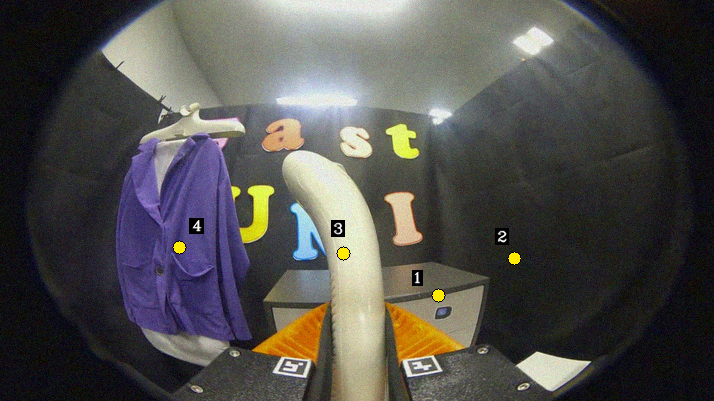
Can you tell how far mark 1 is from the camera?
41.8 centimeters

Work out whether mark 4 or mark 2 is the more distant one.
mark 2

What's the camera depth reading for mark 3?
12.2 centimeters

